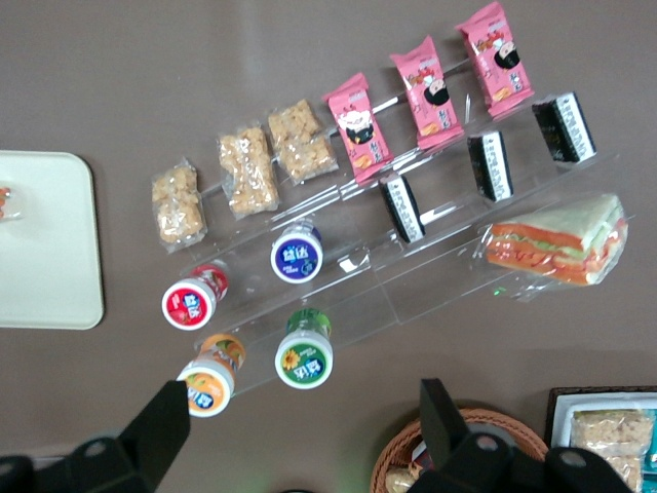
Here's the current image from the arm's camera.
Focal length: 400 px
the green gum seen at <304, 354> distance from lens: 37.4 centimeters
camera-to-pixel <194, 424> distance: 65.1 centimeters
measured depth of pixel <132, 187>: 57.2 centimeters
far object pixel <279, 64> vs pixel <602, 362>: pixel <602, 362>
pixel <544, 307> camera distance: 60.9 centimeters
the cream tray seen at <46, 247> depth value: 58.6 centimeters
